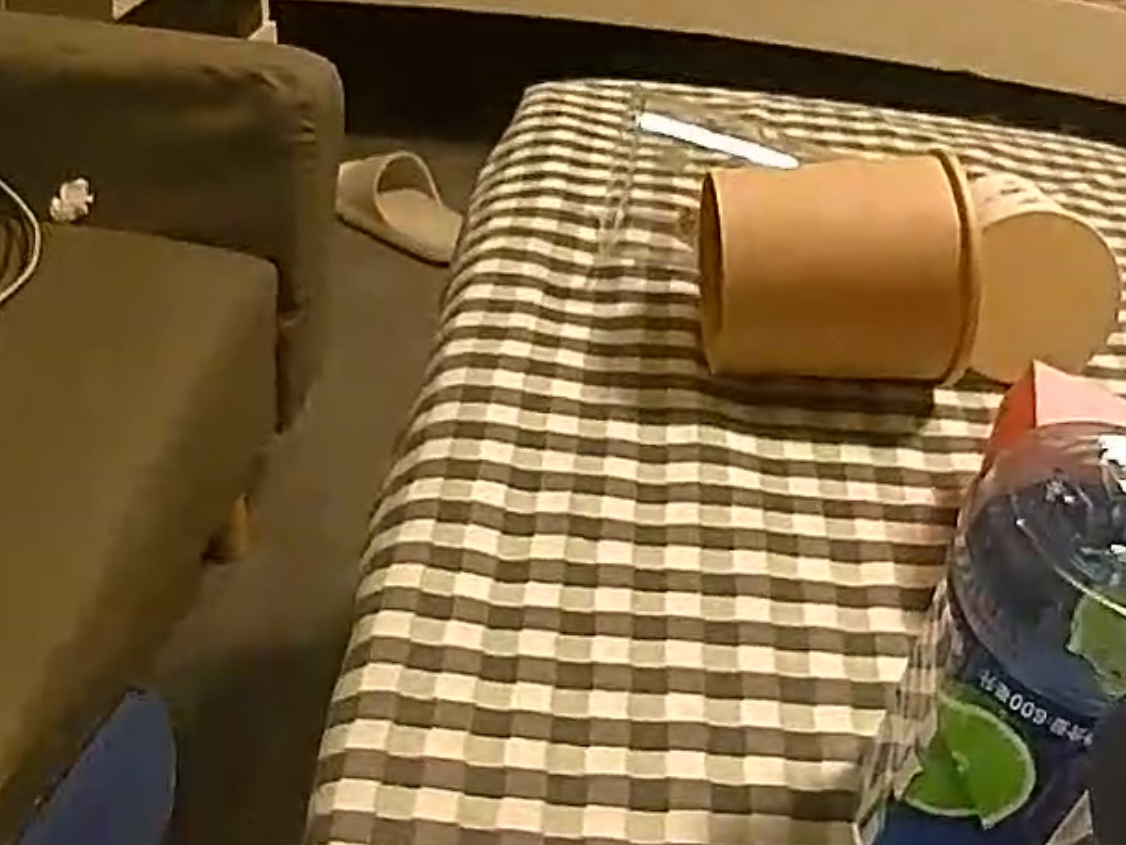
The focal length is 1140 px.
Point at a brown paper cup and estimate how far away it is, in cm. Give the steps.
Location: (850, 262)
Opposite edges: (838, 160), (838, 377)
Apparent size = 377 - 160 = 217 px
Actual size ~ 7.5 cm
Distance from the camera = focal length * actual size / apparent size = 1140 * 7.5 / 217 = 39.4 cm
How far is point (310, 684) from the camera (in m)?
0.910
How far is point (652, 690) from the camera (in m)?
0.297
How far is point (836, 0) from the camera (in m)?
1.476
